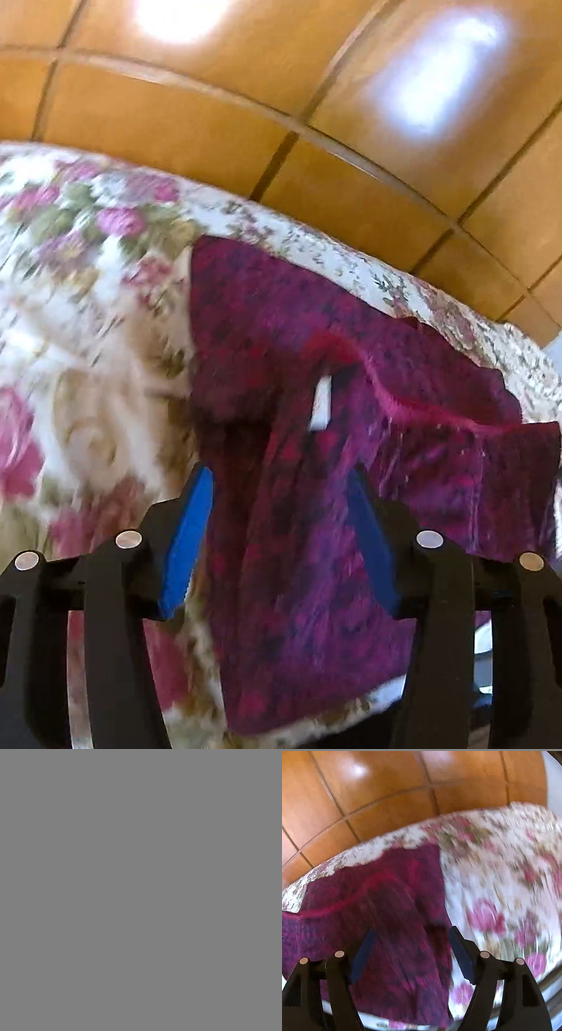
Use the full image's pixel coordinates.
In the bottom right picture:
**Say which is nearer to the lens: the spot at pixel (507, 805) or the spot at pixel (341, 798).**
The spot at pixel (341, 798)

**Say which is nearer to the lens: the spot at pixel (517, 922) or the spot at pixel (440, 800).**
The spot at pixel (517, 922)

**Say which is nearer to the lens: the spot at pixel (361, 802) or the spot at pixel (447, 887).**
The spot at pixel (447, 887)

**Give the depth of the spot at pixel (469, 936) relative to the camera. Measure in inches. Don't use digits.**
Seven inches

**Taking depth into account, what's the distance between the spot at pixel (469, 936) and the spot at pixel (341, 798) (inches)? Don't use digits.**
Twenty-six inches

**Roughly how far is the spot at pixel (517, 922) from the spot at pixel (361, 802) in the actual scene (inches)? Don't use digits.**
Twenty-five inches

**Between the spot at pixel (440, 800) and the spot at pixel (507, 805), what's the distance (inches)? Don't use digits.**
Fifteen inches

